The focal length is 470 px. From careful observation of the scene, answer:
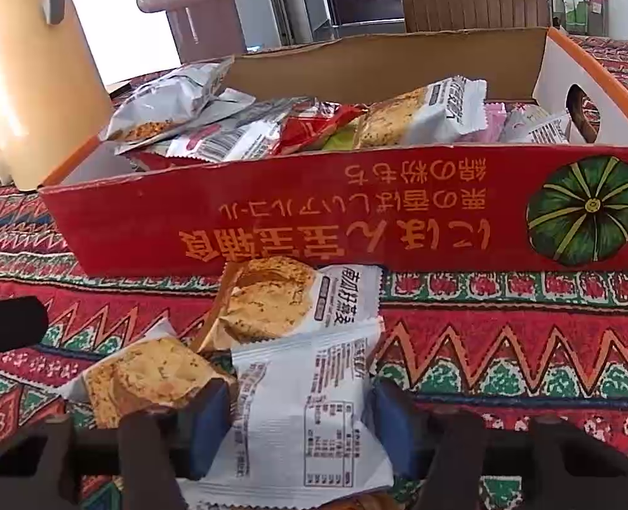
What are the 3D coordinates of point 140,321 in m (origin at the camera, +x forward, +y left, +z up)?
(0.236, 0.091, -0.034)

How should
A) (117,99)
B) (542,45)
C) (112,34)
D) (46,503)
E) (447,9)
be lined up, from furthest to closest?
(112,34) → (447,9) → (117,99) → (542,45) → (46,503)

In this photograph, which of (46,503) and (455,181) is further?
(455,181)

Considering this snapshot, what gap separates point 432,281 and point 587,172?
8.9cm

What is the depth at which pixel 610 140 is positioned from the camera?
213mm

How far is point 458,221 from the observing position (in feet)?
0.652

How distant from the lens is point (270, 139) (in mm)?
249

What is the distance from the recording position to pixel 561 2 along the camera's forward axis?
1.501m

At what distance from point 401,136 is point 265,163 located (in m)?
0.061

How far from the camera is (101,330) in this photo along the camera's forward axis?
0.775ft

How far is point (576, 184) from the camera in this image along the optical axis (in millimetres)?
174

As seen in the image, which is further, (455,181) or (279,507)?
(455,181)

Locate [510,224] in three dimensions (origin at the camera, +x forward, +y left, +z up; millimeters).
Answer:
(194, -86, 14)

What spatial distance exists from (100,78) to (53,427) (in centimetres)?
46.6

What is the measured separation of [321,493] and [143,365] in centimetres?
9.0

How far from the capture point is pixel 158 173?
0.211 meters

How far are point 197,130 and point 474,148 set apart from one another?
151mm

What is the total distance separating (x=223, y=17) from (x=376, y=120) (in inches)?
16.07

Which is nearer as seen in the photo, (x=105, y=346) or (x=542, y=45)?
(x=105, y=346)

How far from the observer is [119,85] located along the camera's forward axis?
722 millimetres

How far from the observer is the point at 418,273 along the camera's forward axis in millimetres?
226

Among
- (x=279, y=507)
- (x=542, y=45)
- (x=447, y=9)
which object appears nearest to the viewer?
(x=279, y=507)

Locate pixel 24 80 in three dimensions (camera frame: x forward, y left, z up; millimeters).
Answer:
(369, 275, 171)
